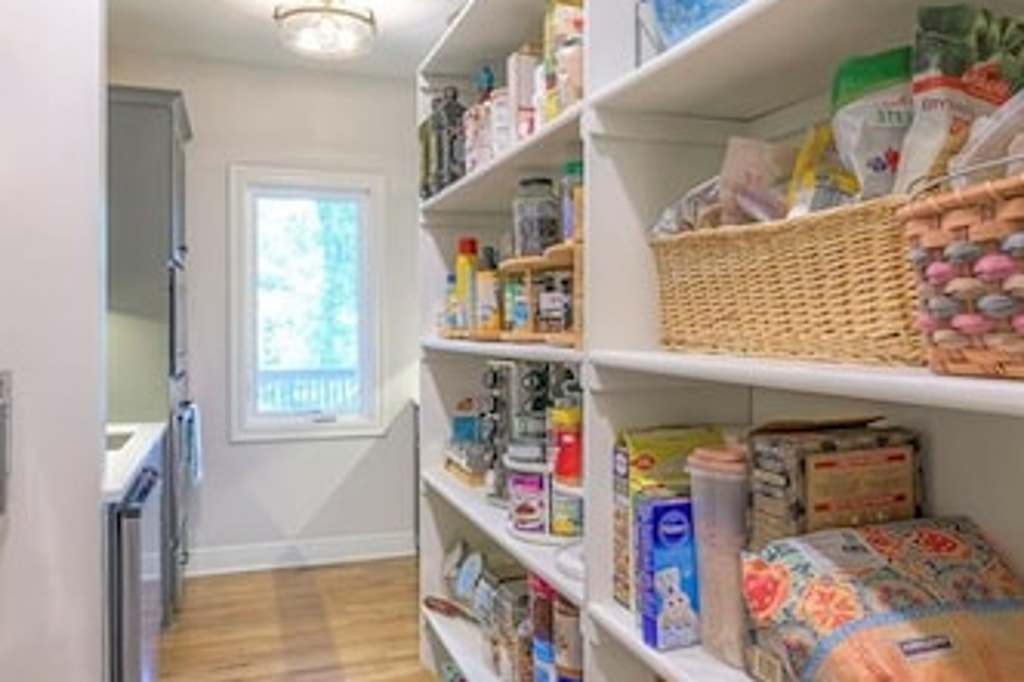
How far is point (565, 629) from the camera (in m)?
1.41
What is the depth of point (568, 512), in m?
1.57
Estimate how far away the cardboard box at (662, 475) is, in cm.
116.4
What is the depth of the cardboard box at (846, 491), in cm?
97.8
